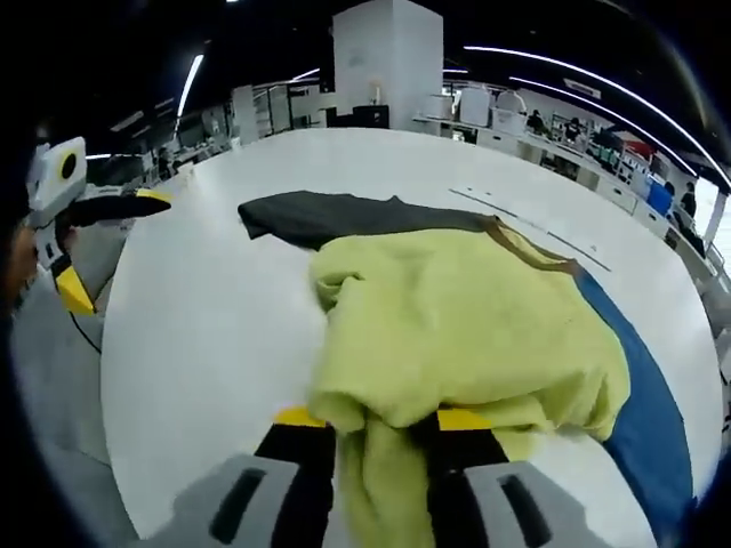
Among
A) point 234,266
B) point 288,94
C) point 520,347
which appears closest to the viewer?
point 520,347

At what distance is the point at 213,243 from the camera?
26.8 centimetres

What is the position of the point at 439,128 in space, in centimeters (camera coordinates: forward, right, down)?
(230.6, 73.4, -195.2)

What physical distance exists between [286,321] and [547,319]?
7.72 inches

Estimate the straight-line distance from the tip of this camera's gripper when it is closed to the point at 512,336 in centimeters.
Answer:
7.9

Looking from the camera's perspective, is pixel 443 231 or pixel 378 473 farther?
pixel 443 231

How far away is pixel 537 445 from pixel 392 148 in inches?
27.51

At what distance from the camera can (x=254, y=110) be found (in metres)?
3.701

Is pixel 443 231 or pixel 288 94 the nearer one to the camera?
pixel 443 231

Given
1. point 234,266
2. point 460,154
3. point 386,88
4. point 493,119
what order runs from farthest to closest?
1. point 386,88
2. point 493,119
3. point 460,154
4. point 234,266

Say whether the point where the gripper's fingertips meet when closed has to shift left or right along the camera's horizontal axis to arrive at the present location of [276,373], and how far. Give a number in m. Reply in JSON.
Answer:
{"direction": "left", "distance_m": 0.075}

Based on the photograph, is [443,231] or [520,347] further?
[443,231]

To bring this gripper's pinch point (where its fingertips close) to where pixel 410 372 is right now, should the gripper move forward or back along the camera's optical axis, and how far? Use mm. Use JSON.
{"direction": "back", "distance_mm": 26}

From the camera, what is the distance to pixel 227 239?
271 millimetres

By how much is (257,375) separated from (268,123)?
20.046ft

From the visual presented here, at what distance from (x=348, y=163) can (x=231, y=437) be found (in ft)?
1.727

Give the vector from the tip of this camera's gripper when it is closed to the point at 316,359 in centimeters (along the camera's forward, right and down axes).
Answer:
(2.0, -5.0, -1.3)

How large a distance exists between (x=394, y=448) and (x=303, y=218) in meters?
0.261

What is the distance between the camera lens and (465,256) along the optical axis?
19.8 centimetres

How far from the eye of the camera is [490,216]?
11.05 inches

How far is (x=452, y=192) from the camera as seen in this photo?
13.77 inches

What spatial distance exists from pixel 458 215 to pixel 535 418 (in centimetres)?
25.2

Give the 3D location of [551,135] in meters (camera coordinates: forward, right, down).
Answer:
(3.087, 3.479, -3.160)

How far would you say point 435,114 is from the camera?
74.89 inches

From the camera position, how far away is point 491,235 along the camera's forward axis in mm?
249

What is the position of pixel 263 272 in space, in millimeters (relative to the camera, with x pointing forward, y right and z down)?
(210, -108, -20)

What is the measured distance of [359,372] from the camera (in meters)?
0.096
